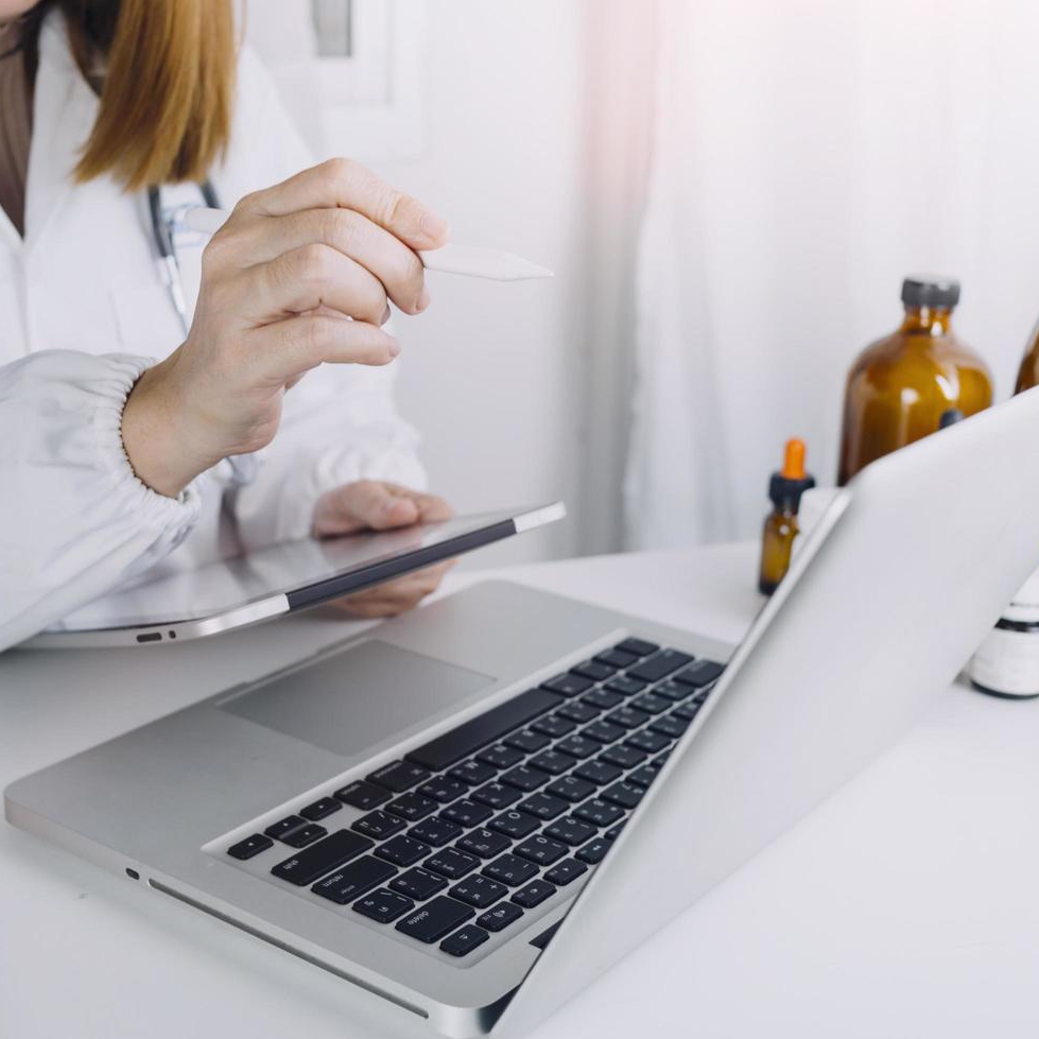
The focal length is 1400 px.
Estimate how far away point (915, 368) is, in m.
0.956
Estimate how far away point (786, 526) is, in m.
0.972
